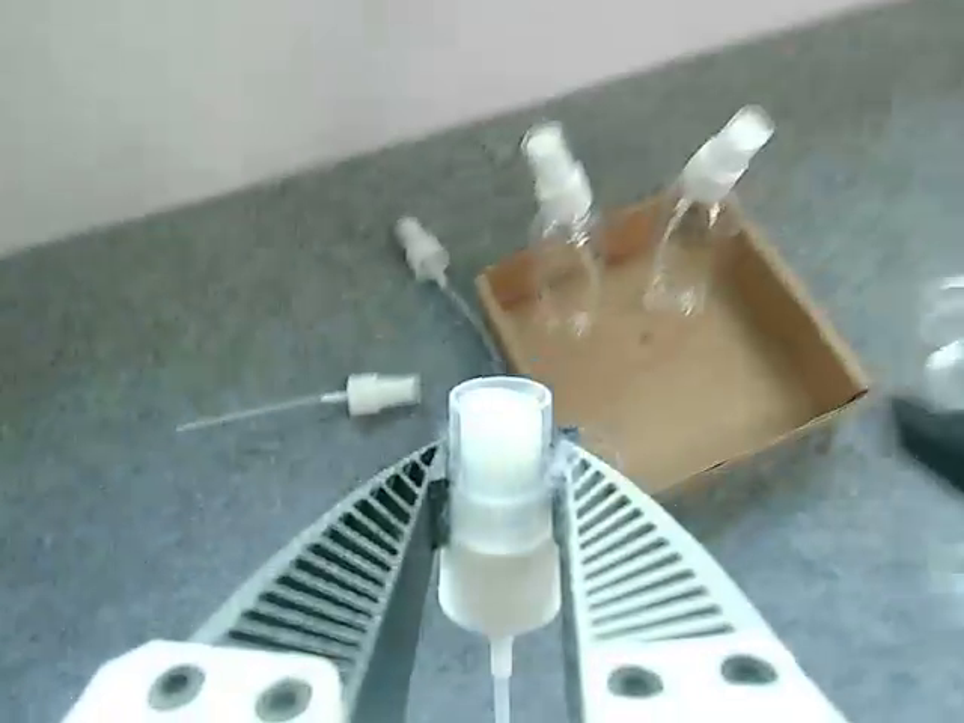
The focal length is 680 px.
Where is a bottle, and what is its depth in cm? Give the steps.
Pixel: (564, 247)
Edges: (532, 233), (596, 226)
Span in the image = √((596 - 532)² + (233 - 226)²) = 64 px
Actual span ≈ 3.1 cm
Depth = focal length × actual span / span in the image = 680 × 3.1 / 64 = 32.9 cm
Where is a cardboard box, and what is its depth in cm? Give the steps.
Pixel: (681, 399)
Edges: (611, 219), (736, 469)
Span in the image = √((736 - 611)² + (469 - 219)²) = 280 px
Actual span ≈ 15.8 cm
Depth = focal length × actual span / span in the image = 680 × 15.8 / 280 = 38.4 cm
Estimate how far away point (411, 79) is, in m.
0.45
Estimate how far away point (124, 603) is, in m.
0.36
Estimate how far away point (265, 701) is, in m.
0.07
